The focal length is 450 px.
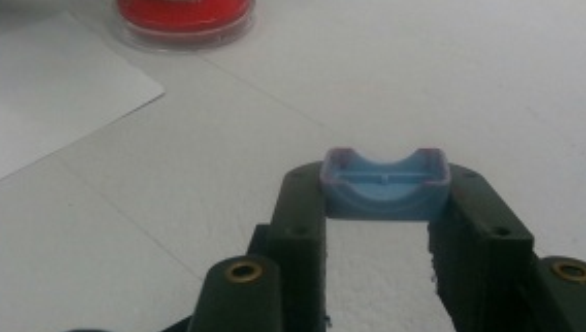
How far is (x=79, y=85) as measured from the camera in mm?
232

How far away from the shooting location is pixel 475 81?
0.244 m

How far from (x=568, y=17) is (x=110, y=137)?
30.6 centimetres

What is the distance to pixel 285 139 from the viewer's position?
207mm

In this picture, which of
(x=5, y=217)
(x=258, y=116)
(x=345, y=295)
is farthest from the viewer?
(x=258, y=116)

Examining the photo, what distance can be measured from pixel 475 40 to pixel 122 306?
24.5cm

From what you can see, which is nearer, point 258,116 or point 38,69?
point 258,116

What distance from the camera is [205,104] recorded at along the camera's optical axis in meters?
0.223

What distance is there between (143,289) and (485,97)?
0.189 meters

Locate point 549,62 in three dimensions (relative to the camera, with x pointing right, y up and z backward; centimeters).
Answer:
(15.7, 6.3, -26.0)

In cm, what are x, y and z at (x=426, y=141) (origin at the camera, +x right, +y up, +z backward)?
(6.4, 1.2, -20.8)

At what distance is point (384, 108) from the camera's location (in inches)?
8.86

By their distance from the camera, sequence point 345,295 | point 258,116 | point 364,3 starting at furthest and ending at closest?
point 364,3, point 258,116, point 345,295

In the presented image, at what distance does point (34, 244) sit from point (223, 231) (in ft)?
0.214

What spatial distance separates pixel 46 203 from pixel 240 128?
8.2 centimetres

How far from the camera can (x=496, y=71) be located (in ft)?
0.827

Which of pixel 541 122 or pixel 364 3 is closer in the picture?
pixel 541 122

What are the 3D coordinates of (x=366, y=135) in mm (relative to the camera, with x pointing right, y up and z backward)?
(35, 15, -211)

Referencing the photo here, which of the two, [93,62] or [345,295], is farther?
[93,62]

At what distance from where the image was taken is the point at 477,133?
0.213 m

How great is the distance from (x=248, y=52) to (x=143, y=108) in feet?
0.224

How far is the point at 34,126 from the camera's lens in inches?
8.26

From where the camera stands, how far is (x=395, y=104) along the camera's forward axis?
227 mm
